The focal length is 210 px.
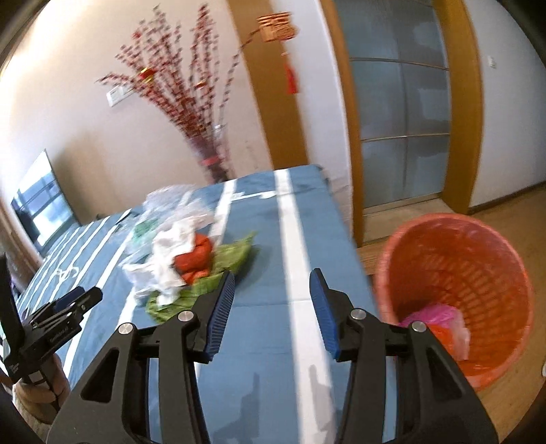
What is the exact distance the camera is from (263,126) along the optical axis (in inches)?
31.71

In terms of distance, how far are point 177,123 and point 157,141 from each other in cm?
45.0

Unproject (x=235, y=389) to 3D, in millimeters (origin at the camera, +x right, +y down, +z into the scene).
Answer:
(-35, 159, 151)

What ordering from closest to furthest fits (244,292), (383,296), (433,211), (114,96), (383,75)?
1. (383,296)
2. (244,292)
3. (114,96)
4. (383,75)
5. (433,211)

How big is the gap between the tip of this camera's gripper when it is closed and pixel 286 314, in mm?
107

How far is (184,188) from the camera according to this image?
0.362 m

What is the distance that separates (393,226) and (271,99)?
112.1 centimetres

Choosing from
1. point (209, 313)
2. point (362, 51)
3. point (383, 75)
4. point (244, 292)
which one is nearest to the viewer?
point (209, 313)

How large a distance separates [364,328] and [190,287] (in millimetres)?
231

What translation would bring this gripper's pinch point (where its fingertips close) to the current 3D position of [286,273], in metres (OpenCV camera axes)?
(0.017, 0.029, 0.131)

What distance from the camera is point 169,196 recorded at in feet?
1.106

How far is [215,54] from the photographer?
620mm

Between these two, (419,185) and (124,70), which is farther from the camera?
(419,185)

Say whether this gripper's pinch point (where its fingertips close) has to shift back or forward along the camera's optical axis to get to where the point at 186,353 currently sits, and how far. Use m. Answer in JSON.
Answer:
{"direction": "back", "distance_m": 0.072}

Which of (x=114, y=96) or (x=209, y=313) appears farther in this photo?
(x=114, y=96)

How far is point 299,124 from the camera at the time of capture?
31.41 inches

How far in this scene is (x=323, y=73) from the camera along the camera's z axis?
2.234 feet

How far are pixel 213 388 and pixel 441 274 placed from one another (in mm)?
433

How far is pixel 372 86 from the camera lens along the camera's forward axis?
0.932 m

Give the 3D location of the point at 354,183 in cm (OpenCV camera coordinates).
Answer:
(40.1, -18.8, 96.4)

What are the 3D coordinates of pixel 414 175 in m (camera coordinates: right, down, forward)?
(1.033, -0.343, 1.256)

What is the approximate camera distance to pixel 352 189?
0.981 metres

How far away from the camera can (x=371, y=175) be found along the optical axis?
50.21 inches

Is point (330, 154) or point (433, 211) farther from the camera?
point (433, 211)

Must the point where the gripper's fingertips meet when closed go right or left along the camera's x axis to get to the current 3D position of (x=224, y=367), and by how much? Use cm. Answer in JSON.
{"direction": "left", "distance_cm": 5.0}

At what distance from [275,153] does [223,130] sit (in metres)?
0.360

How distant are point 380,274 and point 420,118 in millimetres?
1369
